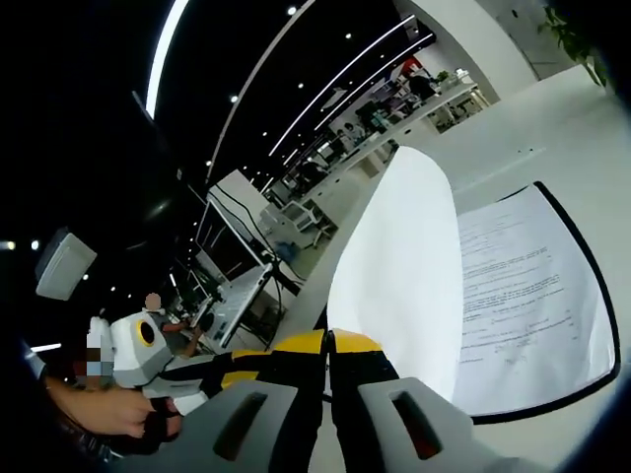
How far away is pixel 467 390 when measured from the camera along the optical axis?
0.12m

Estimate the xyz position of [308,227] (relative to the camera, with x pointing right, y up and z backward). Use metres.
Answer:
(-0.271, 0.233, -3.467)

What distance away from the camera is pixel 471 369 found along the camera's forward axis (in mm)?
131

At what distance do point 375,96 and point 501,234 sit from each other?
516.1 centimetres

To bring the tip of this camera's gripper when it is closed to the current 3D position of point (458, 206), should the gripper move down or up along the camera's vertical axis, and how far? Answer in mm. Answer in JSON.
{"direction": "up", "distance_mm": 131}

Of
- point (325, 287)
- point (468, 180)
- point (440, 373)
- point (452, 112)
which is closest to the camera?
point (440, 373)

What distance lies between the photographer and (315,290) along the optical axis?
567mm

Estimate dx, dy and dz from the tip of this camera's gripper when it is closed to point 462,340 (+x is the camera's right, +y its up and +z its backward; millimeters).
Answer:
(139, -41, -37)

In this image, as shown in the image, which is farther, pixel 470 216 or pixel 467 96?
pixel 467 96

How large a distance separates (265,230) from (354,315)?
4215 millimetres

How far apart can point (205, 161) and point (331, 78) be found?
11.294 ft

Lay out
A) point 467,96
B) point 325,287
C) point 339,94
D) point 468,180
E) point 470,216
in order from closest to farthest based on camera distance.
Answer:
point 470,216, point 468,180, point 325,287, point 467,96, point 339,94

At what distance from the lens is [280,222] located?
3745 mm

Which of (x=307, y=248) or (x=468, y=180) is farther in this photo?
(x=307, y=248)

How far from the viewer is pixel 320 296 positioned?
0.51 metres

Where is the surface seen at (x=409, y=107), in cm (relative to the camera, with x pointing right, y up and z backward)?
(180.8, 282.7, -349.1)

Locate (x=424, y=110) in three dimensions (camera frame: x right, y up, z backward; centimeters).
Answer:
(118.1, 153.8, -189.9)

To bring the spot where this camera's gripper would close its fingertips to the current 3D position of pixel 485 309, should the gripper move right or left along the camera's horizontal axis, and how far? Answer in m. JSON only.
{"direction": "right", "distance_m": 0.168}

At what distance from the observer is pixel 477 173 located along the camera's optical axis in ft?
1.19

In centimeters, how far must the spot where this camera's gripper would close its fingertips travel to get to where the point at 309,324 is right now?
34.7

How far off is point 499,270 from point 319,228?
128.55 inches

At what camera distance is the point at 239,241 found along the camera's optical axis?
20.78 inches

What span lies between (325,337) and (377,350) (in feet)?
0.10

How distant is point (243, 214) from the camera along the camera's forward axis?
422.6 cm

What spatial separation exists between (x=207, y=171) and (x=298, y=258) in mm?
2707

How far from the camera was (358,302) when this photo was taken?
0.460 ft

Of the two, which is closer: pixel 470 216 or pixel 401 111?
pixel 470 216
